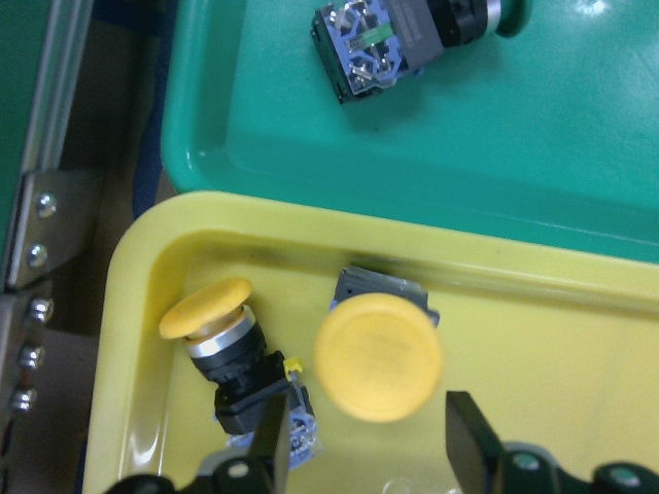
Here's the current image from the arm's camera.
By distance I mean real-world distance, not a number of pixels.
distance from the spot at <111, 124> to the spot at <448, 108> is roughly 14.2 centimeters
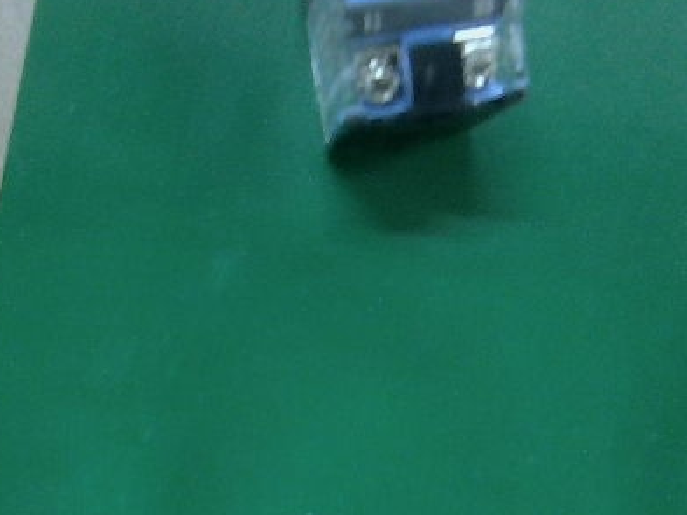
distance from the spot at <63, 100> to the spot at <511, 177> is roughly 8.3 centimeters
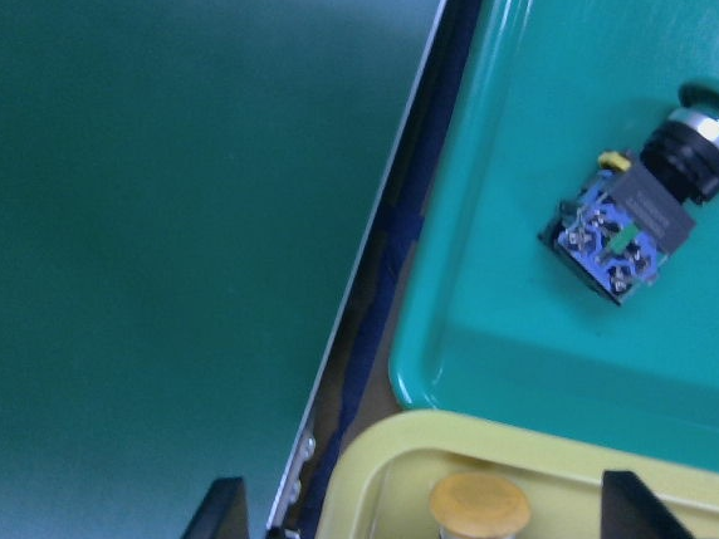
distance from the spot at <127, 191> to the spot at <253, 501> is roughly 9.3 centimeters
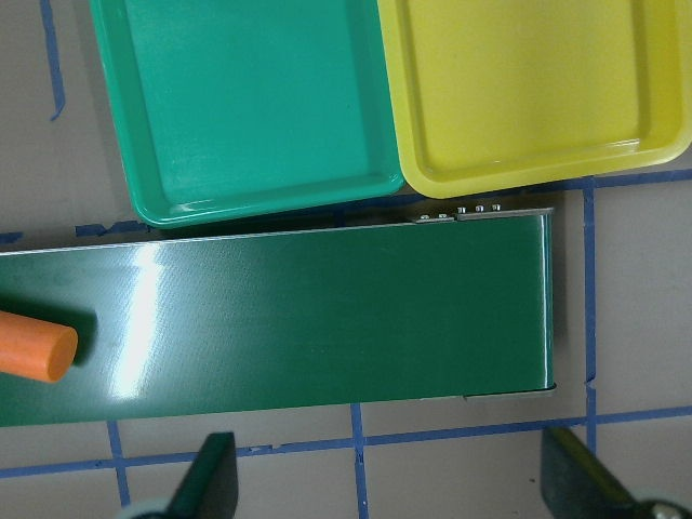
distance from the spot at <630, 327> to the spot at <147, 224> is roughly 46.9 centimeters
